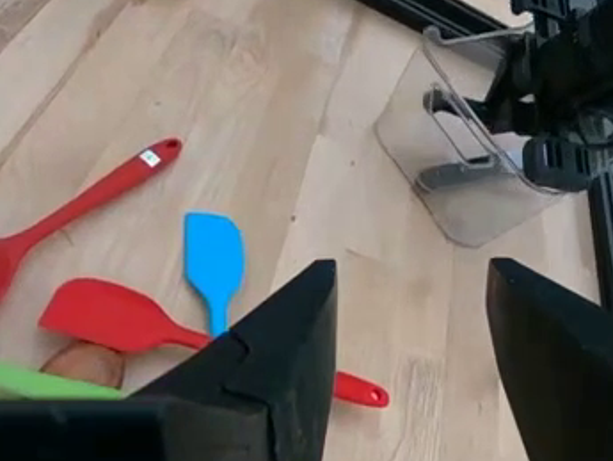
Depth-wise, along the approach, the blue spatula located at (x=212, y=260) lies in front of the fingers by 0.244 meters.
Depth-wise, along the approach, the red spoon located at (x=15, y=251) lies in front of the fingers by 0.190 meters.
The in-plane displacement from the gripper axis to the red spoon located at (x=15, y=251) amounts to 0.202 meters left and 0.092 meters down.
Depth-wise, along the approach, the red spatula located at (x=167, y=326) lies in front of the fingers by 0.186 meters.
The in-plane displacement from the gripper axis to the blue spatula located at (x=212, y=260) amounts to 0.106 meters left and 0.125 meters down.
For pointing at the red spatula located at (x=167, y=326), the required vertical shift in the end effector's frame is down.
